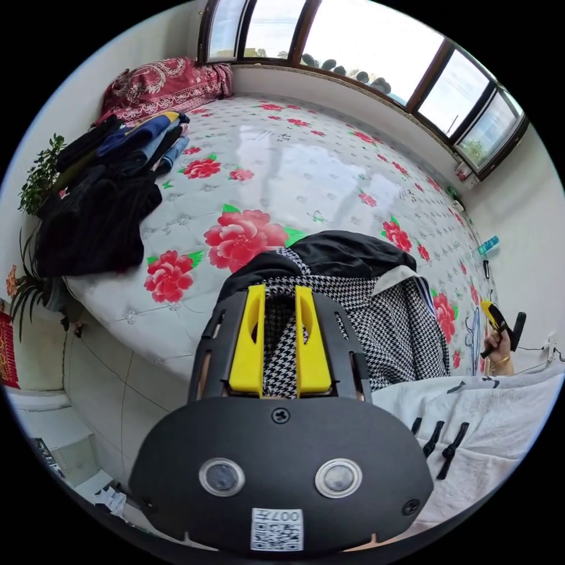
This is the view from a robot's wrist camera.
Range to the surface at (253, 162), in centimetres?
49.3

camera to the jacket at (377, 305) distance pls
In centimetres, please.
35.6

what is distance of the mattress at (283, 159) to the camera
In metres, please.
0.530

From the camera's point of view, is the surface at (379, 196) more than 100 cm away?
No

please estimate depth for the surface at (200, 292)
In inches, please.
12.3

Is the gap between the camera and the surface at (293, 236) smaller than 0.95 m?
Yes

